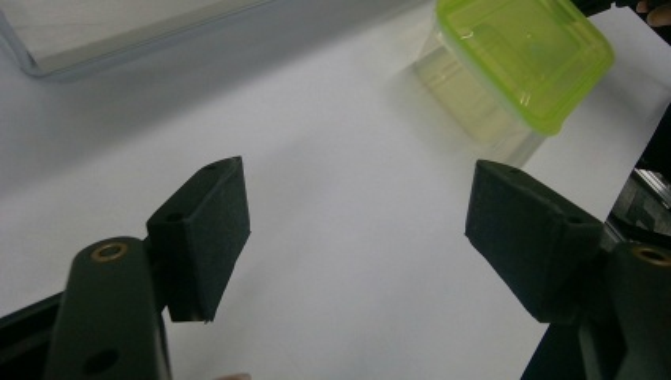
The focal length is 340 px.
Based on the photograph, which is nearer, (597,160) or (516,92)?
(516,92)

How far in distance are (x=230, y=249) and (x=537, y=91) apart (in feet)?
0.756

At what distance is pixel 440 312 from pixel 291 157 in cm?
12.0

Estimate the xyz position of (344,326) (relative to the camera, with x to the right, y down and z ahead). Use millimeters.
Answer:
(4, 67, 168)

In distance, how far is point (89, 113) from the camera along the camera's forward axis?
0.544 ft

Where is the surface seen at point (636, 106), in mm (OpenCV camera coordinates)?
(315, -87, 356)

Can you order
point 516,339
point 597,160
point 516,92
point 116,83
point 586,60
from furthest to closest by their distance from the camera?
point 597,160, point 586,60, point 516,92, point 516,339, point 116,83

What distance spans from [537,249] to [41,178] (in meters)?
0.189

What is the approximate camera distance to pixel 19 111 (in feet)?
0.509

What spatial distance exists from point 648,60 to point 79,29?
555mm

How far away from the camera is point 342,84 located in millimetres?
230

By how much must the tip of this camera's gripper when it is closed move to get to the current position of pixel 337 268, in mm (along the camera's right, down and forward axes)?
(-4, 45, 71)

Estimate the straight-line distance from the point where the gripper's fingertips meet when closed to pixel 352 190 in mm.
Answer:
93

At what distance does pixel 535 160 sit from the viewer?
0.882 feet

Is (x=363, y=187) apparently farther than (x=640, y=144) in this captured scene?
No

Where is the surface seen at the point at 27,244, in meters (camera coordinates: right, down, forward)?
(-0.125, 0.022, 0.138)

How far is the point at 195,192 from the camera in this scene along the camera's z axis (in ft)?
0.278

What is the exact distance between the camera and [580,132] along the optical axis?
0.305 metres

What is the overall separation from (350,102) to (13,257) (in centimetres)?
18.5

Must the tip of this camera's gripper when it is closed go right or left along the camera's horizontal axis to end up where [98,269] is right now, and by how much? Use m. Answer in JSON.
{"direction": "left", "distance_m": 0.051}

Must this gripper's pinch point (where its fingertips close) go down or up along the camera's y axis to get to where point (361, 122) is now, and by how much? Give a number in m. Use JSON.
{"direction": "up", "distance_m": 0.039}

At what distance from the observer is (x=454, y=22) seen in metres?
0.225

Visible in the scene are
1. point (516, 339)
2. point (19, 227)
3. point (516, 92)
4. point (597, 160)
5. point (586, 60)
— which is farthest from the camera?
point (597, 160)

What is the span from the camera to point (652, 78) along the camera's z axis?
39.1cm

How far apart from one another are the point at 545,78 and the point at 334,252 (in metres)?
0.192

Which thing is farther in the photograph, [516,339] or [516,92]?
[516,92]

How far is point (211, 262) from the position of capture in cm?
8.3
